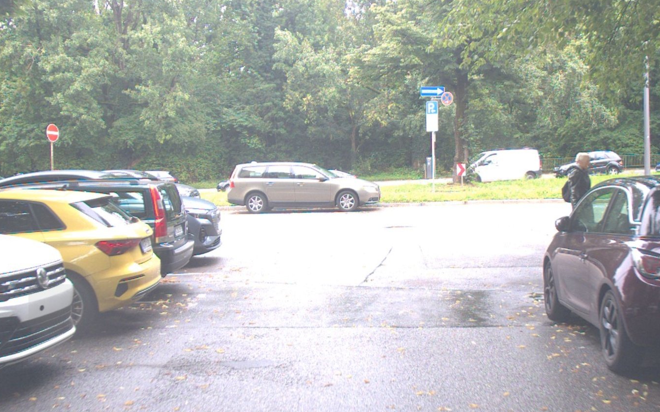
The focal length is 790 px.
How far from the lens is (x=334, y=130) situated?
60927mm

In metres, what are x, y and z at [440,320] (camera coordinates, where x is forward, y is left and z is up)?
(8.51, -1.19, -1.17)

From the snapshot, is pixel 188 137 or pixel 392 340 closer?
pixel 392 340

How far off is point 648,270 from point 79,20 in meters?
56.9

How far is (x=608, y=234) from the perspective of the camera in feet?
19.2

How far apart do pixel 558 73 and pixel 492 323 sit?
172 feet

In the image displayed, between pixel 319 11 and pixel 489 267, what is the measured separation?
2042 inches

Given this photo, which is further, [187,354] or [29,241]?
[187,354]

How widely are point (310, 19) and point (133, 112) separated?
15.4 metres

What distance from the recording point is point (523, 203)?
25.0m

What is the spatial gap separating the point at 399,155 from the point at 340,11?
1261cm

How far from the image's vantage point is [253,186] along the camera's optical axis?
2437cm

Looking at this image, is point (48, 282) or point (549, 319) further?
point (549, 319)

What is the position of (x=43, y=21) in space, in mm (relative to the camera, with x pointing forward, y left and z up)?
(55040, 20034, 12303)

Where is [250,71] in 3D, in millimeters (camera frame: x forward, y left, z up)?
(61092, 6122, 9979)

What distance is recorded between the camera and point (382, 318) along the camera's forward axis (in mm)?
8474

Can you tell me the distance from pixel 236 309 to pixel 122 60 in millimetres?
54421

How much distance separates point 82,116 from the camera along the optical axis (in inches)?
2171

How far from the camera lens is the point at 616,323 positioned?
5.82 m

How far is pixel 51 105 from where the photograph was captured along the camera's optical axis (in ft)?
192

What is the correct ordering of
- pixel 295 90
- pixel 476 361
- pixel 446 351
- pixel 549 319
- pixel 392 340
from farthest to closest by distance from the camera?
pixel 295 90 → pixel 549 319 → pixel 392 340 → pixel 446 351 → pixel 476 361

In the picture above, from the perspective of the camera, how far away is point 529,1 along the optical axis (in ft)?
39.8

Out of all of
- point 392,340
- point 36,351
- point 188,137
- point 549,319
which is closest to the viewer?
point 36,351
